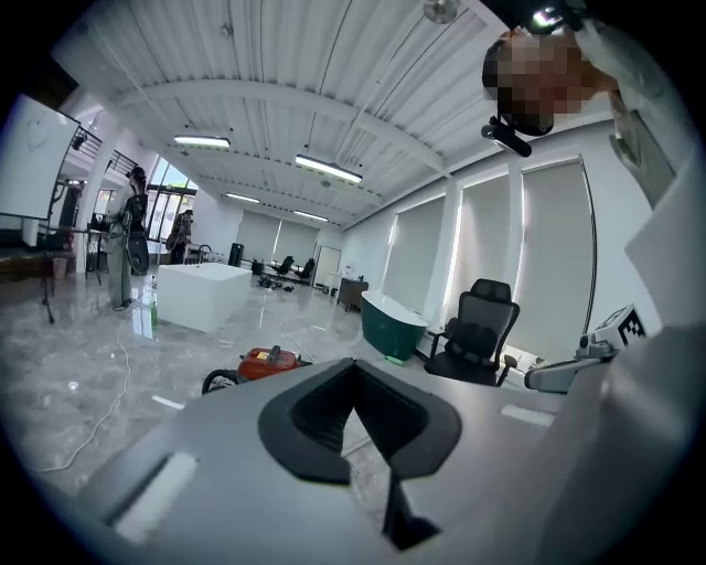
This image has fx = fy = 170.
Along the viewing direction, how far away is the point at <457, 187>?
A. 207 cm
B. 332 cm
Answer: A. 207 cm
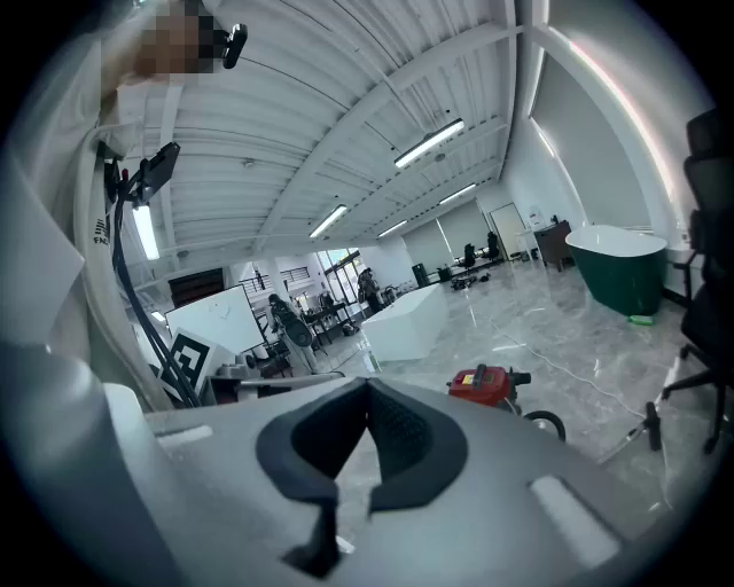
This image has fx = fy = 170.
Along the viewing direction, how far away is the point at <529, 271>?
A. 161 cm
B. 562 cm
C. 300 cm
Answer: C. 300 cm
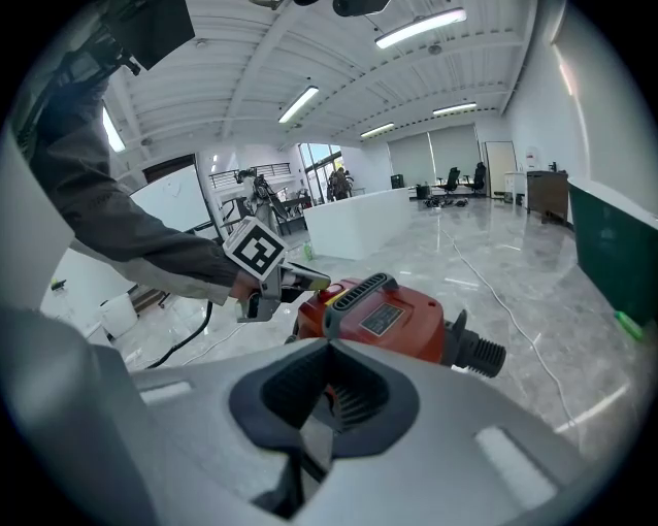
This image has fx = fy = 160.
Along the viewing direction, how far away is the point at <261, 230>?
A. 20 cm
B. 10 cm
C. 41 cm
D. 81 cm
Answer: A. 20 cm
